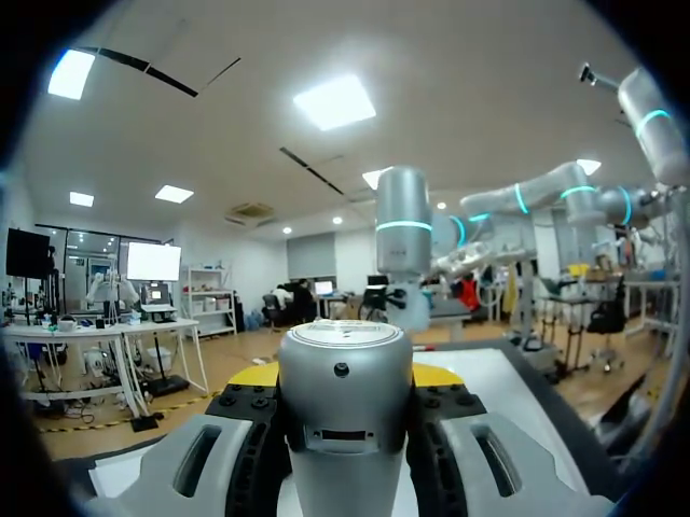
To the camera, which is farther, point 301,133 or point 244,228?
point 244,228

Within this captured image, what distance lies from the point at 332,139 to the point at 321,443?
8.962 feet

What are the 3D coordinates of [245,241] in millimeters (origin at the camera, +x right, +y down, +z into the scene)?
(-2601, -605, 5236)

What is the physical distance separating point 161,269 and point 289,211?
3.116m

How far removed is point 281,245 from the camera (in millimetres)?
6188

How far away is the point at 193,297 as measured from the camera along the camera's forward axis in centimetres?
385.1

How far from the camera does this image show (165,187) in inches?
98.39

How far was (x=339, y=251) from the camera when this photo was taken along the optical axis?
5.544 meters

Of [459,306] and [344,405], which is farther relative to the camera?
[459,306]

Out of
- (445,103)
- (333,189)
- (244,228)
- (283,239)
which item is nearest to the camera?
(445,103)

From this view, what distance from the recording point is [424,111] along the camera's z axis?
184.1cm

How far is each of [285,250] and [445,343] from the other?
5.878 m

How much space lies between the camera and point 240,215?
4358 mm

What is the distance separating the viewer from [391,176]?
37.4 cm

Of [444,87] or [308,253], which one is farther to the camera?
[308,253]

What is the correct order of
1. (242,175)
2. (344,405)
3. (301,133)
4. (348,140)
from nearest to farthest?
(344,405) < (301,133) < (348,140) < (242,175)

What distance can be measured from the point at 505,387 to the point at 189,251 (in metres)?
5.259

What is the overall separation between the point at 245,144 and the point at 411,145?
1.995m

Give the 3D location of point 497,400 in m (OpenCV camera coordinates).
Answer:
(0.299, 0.272, 0.332)

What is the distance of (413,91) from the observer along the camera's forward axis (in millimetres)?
1564

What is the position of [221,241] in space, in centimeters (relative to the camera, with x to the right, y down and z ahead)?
(-297.8, -56.5, 468.5)

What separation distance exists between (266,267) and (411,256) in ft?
18.896

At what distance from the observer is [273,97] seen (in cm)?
155.2
